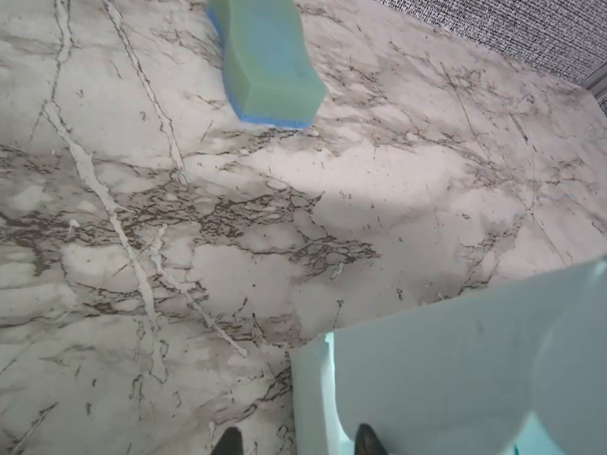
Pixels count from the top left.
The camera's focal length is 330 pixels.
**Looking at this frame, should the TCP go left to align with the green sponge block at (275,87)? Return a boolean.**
True

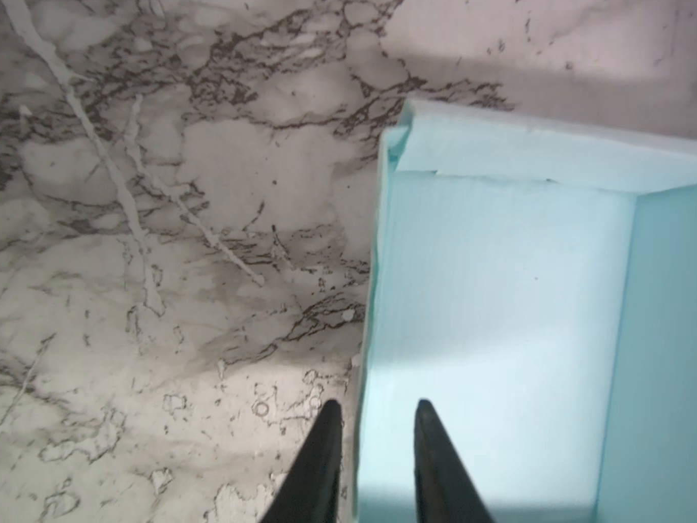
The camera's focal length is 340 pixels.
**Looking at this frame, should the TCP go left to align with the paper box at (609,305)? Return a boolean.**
False

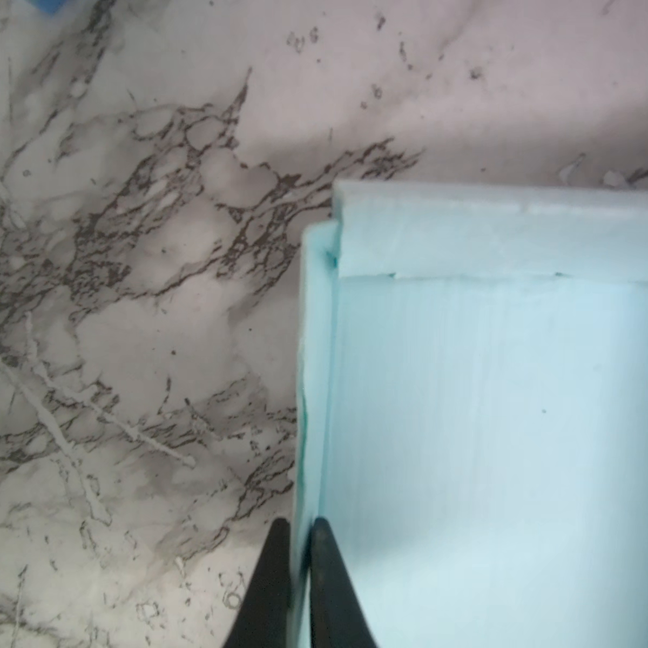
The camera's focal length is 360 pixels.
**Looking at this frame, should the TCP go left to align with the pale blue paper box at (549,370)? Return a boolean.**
False

